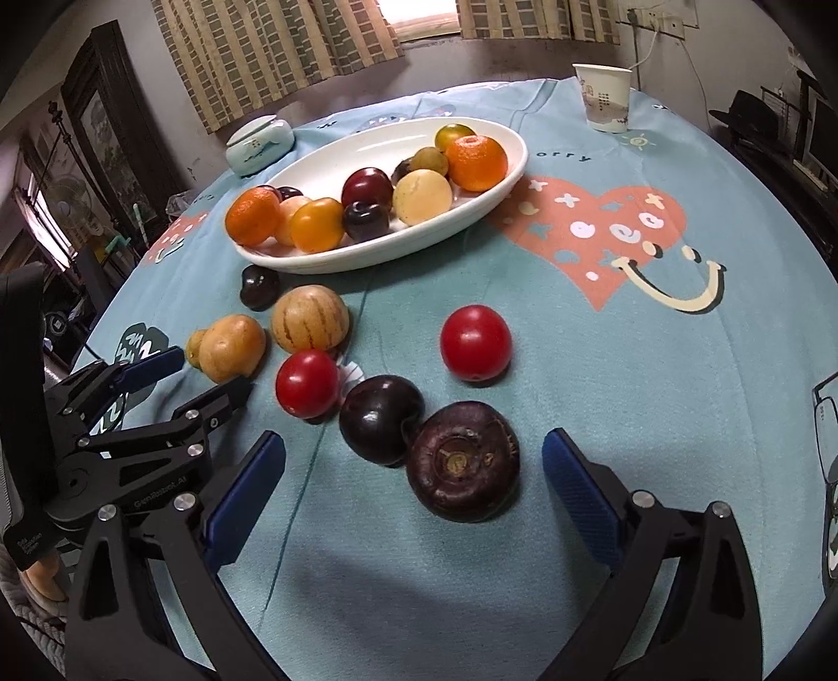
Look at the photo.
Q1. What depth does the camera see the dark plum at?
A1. 11.5 cm

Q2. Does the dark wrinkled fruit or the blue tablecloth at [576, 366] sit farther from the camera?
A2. The blue tablecloth

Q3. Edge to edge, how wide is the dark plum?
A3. 2.8 cm

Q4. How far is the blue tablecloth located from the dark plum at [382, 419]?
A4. 8.6 cm

